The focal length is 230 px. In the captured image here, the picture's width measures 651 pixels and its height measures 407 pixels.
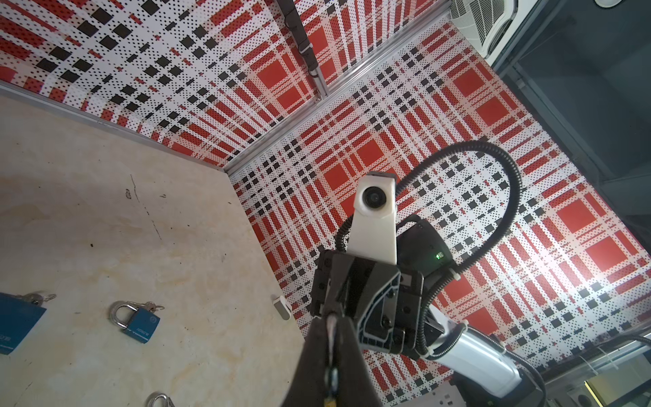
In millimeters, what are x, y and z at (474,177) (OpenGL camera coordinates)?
(447, 70, -711)

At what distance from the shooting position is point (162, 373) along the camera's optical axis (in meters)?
0.34

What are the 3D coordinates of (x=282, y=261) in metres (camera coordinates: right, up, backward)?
(-0.173, -0.203, -0.824)

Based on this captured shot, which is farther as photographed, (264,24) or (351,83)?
(351,83)

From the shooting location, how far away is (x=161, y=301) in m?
0.39

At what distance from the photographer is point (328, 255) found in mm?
221

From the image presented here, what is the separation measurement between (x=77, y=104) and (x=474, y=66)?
104.0cm

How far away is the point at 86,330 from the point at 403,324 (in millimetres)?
387

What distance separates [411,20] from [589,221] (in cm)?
77.3

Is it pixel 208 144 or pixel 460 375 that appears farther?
pixel 208 144

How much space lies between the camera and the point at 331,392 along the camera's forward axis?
2.57 inches

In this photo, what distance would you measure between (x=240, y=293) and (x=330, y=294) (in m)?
0.48

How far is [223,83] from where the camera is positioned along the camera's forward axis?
603 millimetres

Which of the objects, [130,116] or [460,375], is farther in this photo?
[130,116]

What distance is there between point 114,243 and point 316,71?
594 mm

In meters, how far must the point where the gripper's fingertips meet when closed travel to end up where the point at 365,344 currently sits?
0.08

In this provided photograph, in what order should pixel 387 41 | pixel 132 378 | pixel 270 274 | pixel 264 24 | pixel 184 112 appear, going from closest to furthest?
pixel 132 378 < pixel 264 24 < pixel 184 112 < pixel 270 274 < pixel 387 41

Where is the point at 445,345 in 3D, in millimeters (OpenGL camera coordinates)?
(154, -182, -308)

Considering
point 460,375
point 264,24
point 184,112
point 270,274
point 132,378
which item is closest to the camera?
point 132,378

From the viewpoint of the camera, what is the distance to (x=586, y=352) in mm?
607

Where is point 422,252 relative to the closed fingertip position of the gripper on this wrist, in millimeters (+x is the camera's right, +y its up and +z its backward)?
(110, -6, -179)

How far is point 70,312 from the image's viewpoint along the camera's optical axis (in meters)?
0.29

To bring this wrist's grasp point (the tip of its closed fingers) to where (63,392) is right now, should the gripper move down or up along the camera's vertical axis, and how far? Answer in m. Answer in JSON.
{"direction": "down", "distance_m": 0.143}

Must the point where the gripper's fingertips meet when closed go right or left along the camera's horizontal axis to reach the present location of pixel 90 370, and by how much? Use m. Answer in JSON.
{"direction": "left", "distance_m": 0.288}

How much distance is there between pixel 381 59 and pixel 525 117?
482 mm

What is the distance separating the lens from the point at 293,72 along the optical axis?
2.232ft

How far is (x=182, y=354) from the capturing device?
0.38 meters
